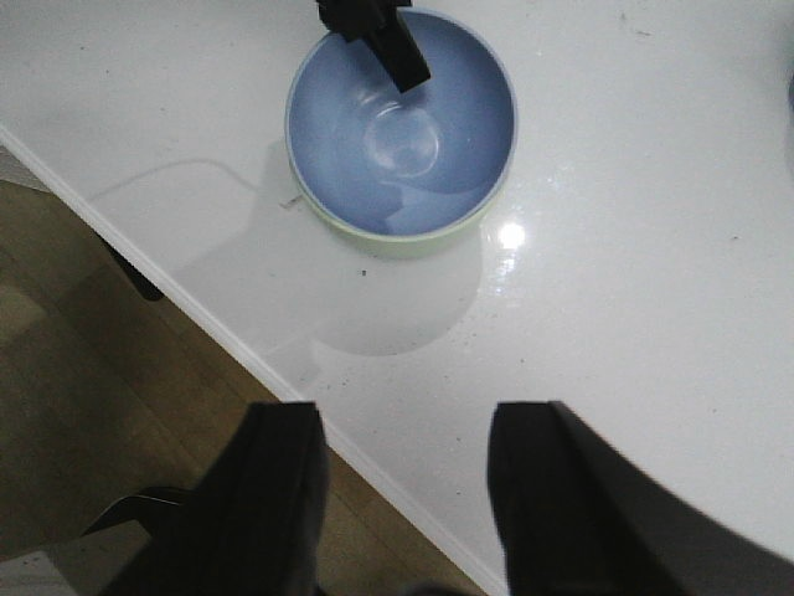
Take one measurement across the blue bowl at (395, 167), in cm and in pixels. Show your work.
Actual size ≈ 13.3 cm
Edges: (292, 168), (511, 90)
Size in pixels = √((511 - 292)² + (168 - 90)²) = 232 px
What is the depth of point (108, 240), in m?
0.41
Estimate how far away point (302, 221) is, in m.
0.41
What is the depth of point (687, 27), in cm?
48.9
